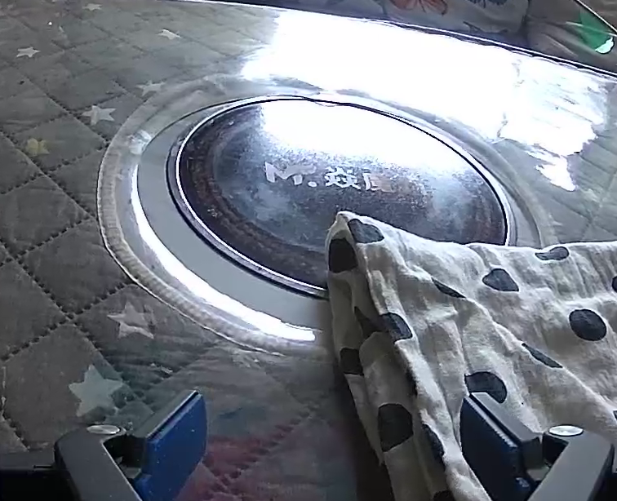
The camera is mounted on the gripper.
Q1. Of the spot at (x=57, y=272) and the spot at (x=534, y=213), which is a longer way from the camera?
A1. The spot at (x=534, y=213)

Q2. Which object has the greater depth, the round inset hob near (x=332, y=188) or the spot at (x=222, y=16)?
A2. The spot at (x=222, y=16)

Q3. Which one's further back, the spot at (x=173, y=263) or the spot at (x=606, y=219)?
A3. The spot at (x=606, y=219)

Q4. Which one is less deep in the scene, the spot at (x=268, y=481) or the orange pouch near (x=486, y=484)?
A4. No orange pouch in this image

